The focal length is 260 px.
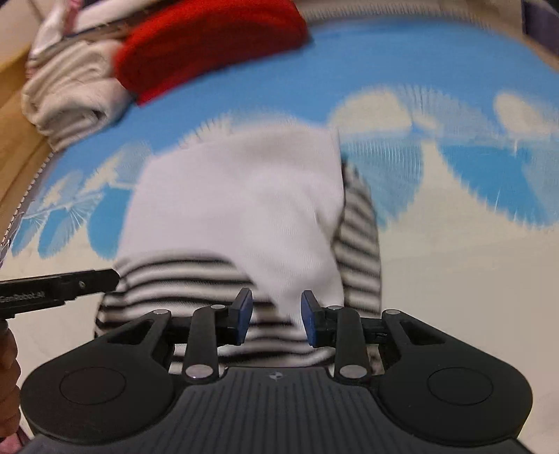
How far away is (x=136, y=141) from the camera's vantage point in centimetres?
54.4

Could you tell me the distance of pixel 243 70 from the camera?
0.600 meters

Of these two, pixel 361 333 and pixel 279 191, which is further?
pixel 279 191

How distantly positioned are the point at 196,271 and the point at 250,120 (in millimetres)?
338

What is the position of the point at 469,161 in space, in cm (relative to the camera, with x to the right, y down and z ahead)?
(24.4, -9.5, 25.8)

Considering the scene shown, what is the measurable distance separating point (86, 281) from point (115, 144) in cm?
61.2

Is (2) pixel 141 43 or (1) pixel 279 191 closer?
(1) pixel 279 191

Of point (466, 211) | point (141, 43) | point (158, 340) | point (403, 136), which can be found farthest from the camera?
point (141, 43)

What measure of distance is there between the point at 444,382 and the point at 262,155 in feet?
0.699

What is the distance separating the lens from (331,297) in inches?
7.13

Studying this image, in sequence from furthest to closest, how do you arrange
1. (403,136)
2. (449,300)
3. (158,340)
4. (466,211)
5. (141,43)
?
1. (141,43)
2. (403,136)
3. (466,211)
4. (449,300)
5. (158,340)

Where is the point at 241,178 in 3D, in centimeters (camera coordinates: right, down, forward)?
(-3.1, -4.9, 22.0)

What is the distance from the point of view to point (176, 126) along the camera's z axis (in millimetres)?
511

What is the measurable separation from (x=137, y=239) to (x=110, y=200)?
30.1 cm

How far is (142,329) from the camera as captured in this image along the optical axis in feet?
0.260

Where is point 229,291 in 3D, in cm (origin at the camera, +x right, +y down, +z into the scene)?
(-3.5, 3.9, 18.3)

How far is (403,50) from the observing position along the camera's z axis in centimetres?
46.8

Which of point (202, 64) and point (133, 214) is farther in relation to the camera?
point (202, 64)

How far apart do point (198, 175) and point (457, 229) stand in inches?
10.21

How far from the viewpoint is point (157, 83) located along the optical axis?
65.4cm

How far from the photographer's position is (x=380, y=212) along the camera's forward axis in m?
0.258

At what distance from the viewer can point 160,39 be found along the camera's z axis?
0.506 m

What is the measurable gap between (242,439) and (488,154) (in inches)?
15.35
